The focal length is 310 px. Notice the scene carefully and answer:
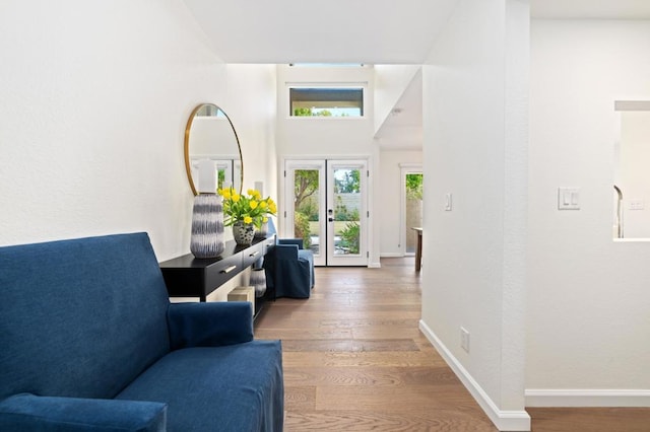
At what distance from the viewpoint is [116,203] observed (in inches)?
58.1

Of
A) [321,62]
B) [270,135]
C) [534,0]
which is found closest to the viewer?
[534,0]

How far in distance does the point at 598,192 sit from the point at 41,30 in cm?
270

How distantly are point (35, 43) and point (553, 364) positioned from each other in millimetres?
2816

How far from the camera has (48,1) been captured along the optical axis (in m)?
1.10

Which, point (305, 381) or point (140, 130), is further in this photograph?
point (305, 381)

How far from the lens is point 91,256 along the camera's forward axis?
43.2 inches

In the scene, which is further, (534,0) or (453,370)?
(453,370)

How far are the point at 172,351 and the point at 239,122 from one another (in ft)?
8.80

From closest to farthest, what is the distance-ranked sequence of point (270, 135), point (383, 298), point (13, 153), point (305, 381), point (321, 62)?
point (13, 153)
point (305, 381)
point (321, 62)
point (383, 298)
point (270, 135)

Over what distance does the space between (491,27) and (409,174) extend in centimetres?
573

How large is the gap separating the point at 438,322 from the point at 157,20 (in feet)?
9.23

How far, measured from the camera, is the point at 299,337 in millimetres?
2678

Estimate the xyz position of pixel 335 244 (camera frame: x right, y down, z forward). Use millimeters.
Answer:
(212, 577, 6078)

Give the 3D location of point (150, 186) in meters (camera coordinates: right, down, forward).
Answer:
(-1.01, -0.17, 1.76)

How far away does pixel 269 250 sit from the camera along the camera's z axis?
3.96 metres

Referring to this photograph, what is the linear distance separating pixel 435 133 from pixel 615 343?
1.78m

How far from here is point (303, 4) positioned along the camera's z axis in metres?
2.06

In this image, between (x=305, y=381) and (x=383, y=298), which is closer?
(x=305, y=381)

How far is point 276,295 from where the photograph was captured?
386 cm

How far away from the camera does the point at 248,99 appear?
3830 millimetres

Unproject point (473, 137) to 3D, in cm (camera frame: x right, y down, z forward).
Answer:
(90, -47, 184)

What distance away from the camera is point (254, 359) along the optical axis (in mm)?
1249
